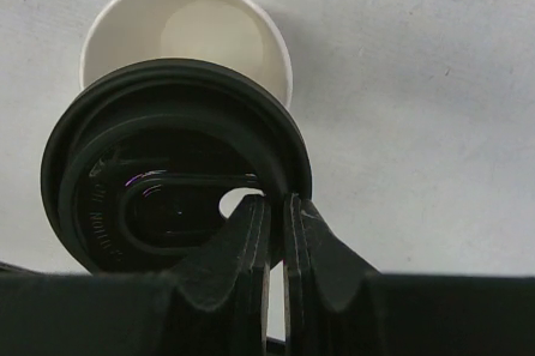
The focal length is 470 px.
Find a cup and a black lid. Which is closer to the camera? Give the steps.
Cup: at (169, 16), depth ~ 27.7 cm
Black lid: at (162, 136), depth ~ 13.8 cm
Comparison: 13.8 < 27.7
Answer: black lid
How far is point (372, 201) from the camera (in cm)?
31.2
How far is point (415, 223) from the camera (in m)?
0.317
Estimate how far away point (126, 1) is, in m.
0.187
